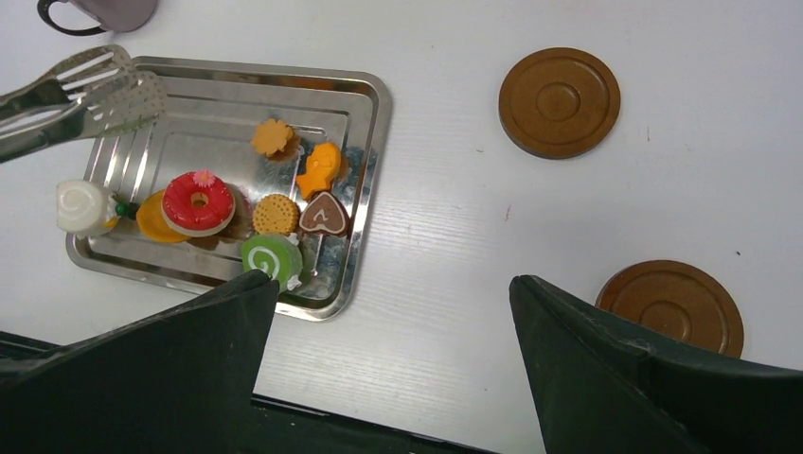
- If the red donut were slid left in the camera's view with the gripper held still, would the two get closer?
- no
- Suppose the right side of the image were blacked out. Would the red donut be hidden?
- no
